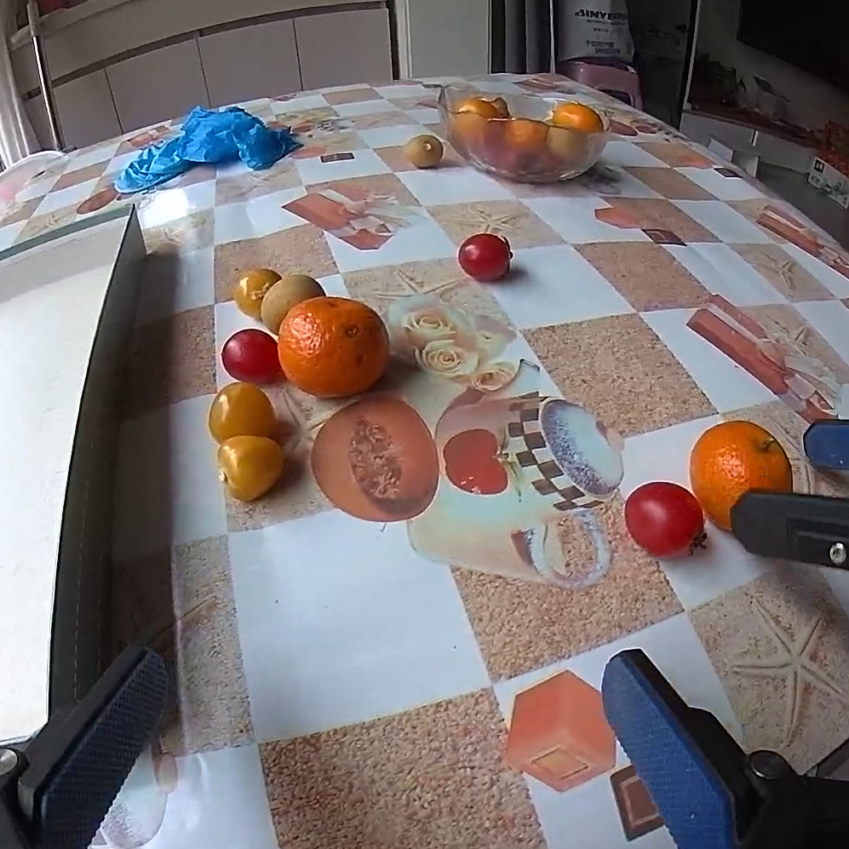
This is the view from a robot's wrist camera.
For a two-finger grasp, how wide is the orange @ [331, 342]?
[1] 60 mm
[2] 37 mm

[2]

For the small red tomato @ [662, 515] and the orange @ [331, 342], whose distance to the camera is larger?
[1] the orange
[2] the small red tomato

[1]

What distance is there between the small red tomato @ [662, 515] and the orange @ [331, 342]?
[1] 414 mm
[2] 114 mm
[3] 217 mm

[2]

